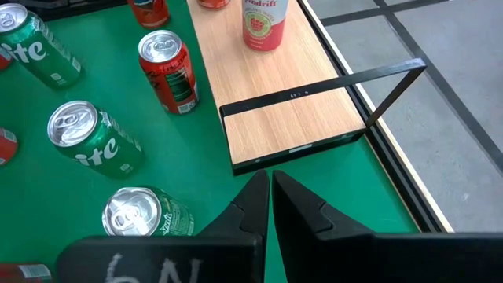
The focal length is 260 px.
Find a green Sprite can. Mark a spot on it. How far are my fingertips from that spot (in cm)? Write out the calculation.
Where the fingertips would meet: pixel (275, 182), depth ≈ 10.9 cm
Green Sprite can: pixel (88, 137), depth ≈ 27.0 cm
Ahead = object depth − fingertip depth = 27.0 − 10.9 = 16.1 cm
Right of the fingertips ≈ -18.3 cm
Down from the fingertips ≈ -2.1 cm
Total distance = √(ahead² + right² + down²) = √(16.1² + (-18.3)² + (-2.1)²) = 24.5 cm
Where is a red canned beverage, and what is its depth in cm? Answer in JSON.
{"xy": [165, 57], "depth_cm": 31.5}
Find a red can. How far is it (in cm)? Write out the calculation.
Position in the image: (151, 12)
Edges: (134, 14), (169, 14)
Span in pixels = 169 − 134 = 35 px
Physical span ≈ 6.2 cm
Depth = focal length × physical span ÷ span in pixels = 260 × 6.2 ÷ 35 = 46.1 cm
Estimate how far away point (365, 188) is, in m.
0.367
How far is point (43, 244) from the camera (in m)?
0.335
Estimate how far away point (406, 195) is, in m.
0.354
